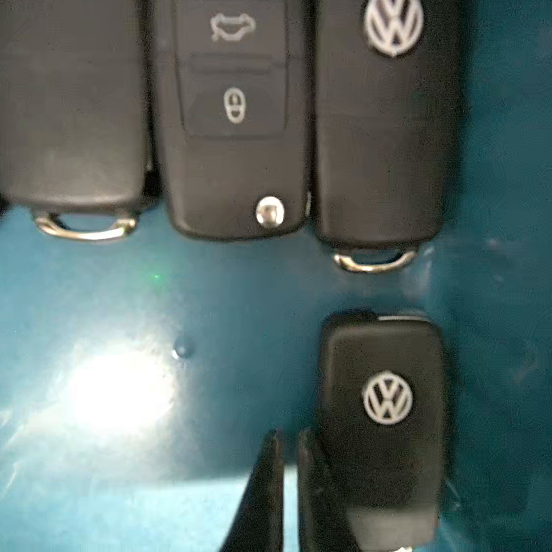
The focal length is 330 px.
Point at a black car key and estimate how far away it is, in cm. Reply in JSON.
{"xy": [230, 80], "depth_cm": 5.9}
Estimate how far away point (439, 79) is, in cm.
6.4
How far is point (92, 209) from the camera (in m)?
0.064
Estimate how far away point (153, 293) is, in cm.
8.1
